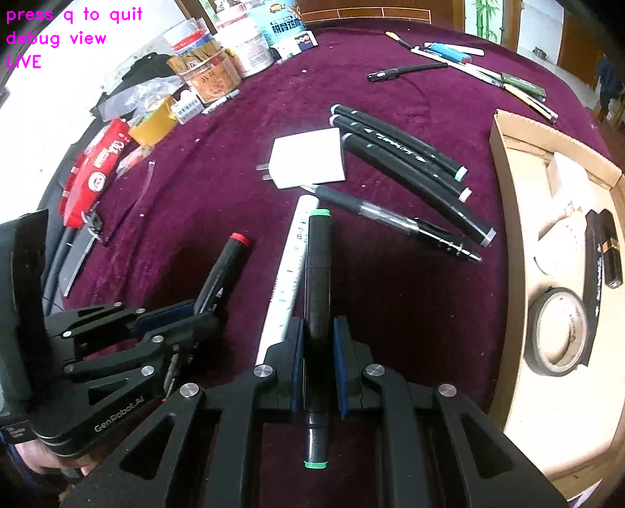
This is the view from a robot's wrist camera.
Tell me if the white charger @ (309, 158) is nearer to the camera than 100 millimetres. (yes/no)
No.
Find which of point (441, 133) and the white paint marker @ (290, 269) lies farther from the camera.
Point (441, 133).
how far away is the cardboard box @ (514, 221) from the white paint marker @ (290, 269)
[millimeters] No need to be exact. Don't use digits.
One hundred fifty-six millimetres.
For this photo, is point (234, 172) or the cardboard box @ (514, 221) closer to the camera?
The cardboard box @ (514, 221).
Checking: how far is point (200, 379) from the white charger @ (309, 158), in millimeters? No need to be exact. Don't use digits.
One hundred ninety-one millimetres.
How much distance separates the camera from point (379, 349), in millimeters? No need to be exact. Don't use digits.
One hundred thirty-seven millimetres.
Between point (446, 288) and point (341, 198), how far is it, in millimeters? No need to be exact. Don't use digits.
Ninety-six millimetres.
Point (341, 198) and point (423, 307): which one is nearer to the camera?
Point (423, 307).
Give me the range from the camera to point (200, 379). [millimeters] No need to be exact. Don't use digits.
One hundred fifty-seven millimetres.
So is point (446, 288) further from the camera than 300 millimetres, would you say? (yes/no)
No.
